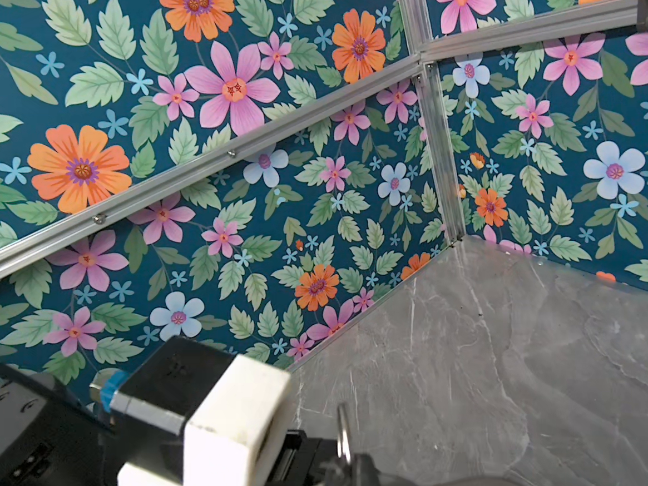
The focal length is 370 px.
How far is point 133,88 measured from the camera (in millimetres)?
578

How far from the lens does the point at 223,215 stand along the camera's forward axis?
68.1cm

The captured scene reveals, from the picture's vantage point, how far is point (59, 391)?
0.16 m

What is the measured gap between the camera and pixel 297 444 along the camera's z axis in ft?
0.59

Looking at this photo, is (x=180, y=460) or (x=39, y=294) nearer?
(x=180, y=460)

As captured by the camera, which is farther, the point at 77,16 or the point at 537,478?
the point at 77,16

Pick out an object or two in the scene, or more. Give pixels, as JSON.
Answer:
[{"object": "keyring", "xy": [343, 436]}]

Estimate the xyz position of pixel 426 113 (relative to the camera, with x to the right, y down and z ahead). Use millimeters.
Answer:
(226, -262, 811)

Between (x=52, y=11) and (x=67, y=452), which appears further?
(x=52, y=11)

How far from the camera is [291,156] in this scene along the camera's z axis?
71.3cm

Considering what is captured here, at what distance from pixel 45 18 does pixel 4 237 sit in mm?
274

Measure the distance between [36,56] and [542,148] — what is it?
76.6 centimetres

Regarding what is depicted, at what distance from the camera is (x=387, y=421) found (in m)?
0.55

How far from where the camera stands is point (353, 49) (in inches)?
28.22

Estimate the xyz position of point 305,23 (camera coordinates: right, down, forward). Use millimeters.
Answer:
(-28, -353, 668)

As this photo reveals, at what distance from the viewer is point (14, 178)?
0.54 m

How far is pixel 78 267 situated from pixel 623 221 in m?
0.86

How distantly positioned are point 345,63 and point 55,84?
45.3 centimetres
